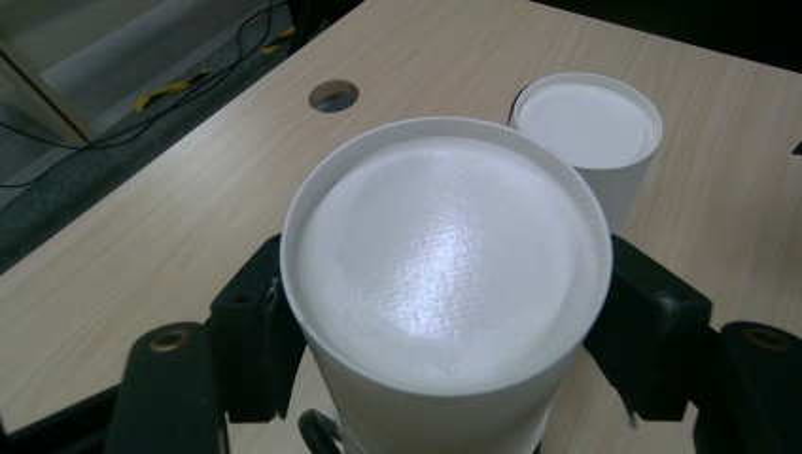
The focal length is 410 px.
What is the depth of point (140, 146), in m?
1.353
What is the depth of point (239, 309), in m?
0.070
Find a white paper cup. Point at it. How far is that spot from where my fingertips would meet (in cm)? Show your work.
Where the fingertips would meet: pixel (438, 250), depth ~ 11.2 cm
White paper cup: pixel (583, 114), depth ~ 15.4 cm
Forward = object depth - fingertip depth = 15.4 - 11.2 = 4.2 cm
Right of the fingertips ~ 5.9 cm
Down from the fingertips ~ -4.9 cm
Straight-line distance = sqrt(forward**2 + right**2 + down**2) = sqrt(4.2**2 + 5.9**2 + (-4.9)**2) = 8.7 cm
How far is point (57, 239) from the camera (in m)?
0.322
